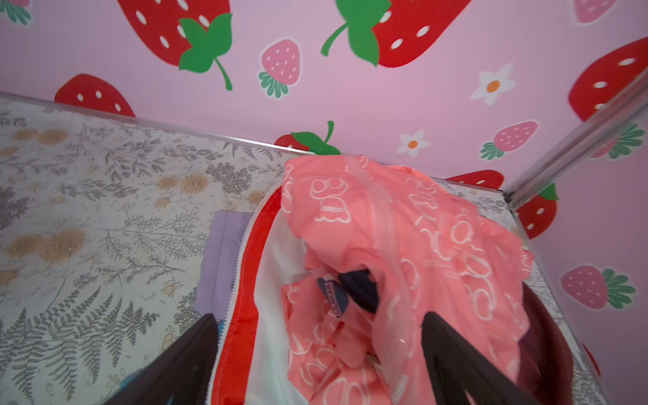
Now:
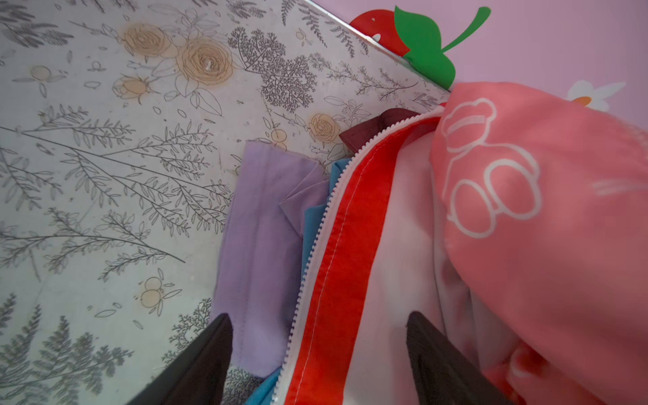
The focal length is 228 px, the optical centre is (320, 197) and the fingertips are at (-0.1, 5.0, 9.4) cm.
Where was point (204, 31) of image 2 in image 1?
[194, 171]
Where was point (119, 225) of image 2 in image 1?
[155, 259]
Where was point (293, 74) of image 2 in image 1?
[239, 177]
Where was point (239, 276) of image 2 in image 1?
[211, 274]
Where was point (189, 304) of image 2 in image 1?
[187, 290]
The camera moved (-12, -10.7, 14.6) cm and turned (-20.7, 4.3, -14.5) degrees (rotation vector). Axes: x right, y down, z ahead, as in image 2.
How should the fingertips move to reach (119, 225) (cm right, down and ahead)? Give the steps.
Same point in image 1: (155, 259)
Lens distortion: small
With the camera's turn undone = (155, 259) rotated by (20.7, -4.3, 14.5) degrees = (127, 129)
Parallax in y = 129 − 225 = -96 px
Pixels from centre = 129 − 197 = -68 px
Depth = (focal length × move down − pixels from centre × move ahead) ÷ parallax = (228 × (-10.7) − (-68) × 14.6) ÷ (-96) = (-2439.6 − (-992.8)) ÷ (-96) = -1446.8 ÷ (-96) = 15.1 cm
Right of the camera ≈ -13.3 cm
Down from the camera ≈ 1.7 cm
Offset = (right, down, depth) − fingertips = (-13.3, 1.7, 15.1) − (-0.1, 5.0, 9.4) = (-13.2, -3.3, 5.7) cm
Between the fingers? no
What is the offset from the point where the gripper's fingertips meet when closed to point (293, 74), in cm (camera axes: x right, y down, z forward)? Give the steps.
Same point in image 1: (239, 177)
Lens distortion: small
With the camera's turn undone = (239, 177) rotated by (20.7, -4.3, 14.5) degrees = (228, 59)
Parallax in x = 228 − 293 = -65 px
Pixels from centre = 228 − 320 = -92 px
Depth = (focal length × move right − pixels from centre × move ahead) ÷ parallax = (228 × (-12) − (-92) × 14.6) ÷ (-65) = (-2736 − (-1343.2)) ÷ (-65) = -1392.8 ÷ (-65) = 21.4 cm
Right of the camera ≈ -2.6 cm
Down from the camera ≈ -10.8 cm
Offset = (right, down, depth) − fingertips = (-2.6, -10.8, 21.4) − (-0.1, 5.0, 9.4) = (-2.5, -15.8, 12.0) cm
Between the fingers? no
